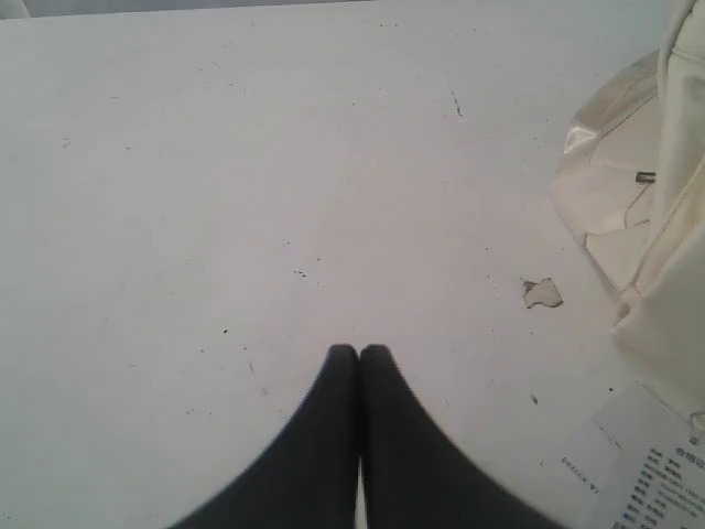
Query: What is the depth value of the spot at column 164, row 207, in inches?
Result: Roughly 14.7 in from the viewpoint.
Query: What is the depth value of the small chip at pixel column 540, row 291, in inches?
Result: Roughly 11.9 in from the viewpoint.
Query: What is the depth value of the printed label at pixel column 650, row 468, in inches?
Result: Roughly 9.0 in from the viewpoint.
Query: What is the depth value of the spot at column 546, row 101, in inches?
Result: Roughly 18.1 in from the viewpoint.
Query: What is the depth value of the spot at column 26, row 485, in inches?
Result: Roughly 9.3 in from the viewpoint.
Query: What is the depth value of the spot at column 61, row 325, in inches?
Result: Roughly 11.9 in from the viewpoint.
